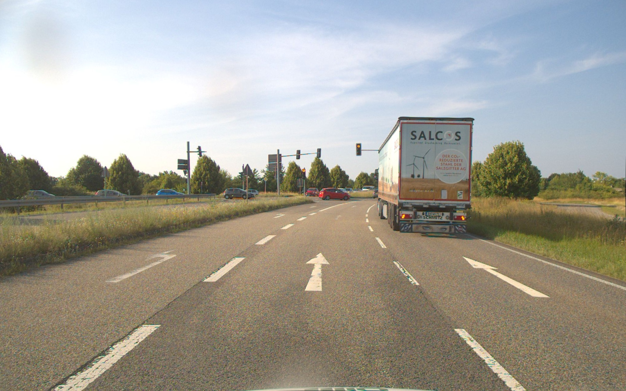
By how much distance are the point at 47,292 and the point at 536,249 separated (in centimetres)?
1189

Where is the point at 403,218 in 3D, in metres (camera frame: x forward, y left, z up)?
(18.99, -3.09, -0.90)

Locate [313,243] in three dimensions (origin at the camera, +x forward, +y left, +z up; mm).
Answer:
(15214, 143, -1423)

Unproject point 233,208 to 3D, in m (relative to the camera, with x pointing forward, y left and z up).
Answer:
(29.82, 4.79, -0.88)

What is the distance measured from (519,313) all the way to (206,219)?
18212 mm

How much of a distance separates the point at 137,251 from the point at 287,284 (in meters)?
5.76

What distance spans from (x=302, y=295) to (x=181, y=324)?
2206mm

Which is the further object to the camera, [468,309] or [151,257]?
[151,257]

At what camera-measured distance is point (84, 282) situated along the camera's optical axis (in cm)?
857

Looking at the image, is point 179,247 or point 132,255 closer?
point 132,255

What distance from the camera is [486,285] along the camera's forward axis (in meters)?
8.89

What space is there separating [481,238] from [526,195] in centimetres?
4548

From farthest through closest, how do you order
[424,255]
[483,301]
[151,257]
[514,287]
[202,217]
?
[202,217], [424,255], [151,257], [514,287], [483,301]

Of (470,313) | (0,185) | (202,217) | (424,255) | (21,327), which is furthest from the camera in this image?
(0,185)

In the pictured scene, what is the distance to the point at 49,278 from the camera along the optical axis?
881 cm

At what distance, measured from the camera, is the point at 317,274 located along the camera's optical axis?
973 centimetres

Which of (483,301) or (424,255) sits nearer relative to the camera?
(483,301)

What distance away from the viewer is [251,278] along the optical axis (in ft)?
30.2

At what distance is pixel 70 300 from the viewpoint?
7223mm

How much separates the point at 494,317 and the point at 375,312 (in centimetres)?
146

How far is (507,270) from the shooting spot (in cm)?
1075

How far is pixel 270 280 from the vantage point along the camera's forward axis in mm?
9091

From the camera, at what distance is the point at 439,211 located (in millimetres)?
20789
